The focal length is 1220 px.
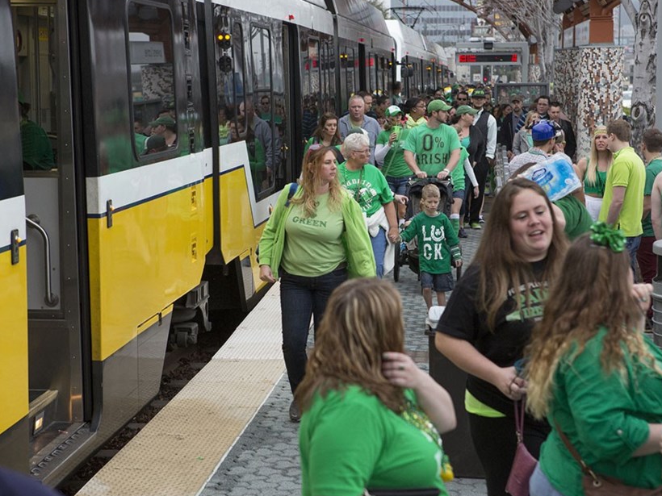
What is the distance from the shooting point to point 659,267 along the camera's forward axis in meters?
6.77

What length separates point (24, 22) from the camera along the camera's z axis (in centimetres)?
704

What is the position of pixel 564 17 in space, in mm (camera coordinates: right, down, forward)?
(8522, -8420, 44363)

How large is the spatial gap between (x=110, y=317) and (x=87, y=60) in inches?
53.8

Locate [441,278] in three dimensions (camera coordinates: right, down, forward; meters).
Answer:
(0.96, 0.27, 10.56)

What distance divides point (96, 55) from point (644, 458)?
3.92 m

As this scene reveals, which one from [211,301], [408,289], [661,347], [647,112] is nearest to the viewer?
[661,347]

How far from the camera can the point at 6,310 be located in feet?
17.0

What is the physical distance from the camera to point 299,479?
6.40 m

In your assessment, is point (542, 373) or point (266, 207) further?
point (266, 207)

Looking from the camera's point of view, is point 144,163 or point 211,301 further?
point 211,301

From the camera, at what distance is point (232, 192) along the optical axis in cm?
1001

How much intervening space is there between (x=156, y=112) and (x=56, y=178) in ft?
4.20

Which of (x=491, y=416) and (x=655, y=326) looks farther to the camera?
(x=655, y=326)

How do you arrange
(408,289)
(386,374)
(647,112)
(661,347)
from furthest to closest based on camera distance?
(647,112)
(408,289)
(661,347)
(386,374)

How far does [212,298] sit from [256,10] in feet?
8.96

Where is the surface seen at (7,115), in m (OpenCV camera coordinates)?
(-1.38, -0.56, 5.22)

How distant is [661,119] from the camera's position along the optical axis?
1207 cm

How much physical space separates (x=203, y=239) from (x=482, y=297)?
15.8 ft

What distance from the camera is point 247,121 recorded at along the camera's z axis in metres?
10.9

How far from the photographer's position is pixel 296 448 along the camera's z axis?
6.99 meters

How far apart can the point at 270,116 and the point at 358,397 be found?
9343mm

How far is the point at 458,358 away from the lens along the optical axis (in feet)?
14.3
